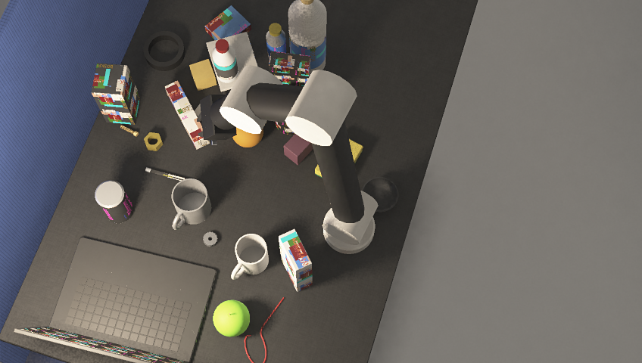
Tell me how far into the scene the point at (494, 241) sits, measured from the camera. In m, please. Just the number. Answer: 3.00
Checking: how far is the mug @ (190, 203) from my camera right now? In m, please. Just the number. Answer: 2.20
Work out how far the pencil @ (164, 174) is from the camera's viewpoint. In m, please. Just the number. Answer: 2.22
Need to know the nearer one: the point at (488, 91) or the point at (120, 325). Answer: point at (120, 325)
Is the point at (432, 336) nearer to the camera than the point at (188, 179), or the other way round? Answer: point at (188, 179)
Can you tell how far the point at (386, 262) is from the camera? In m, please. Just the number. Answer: 2.16
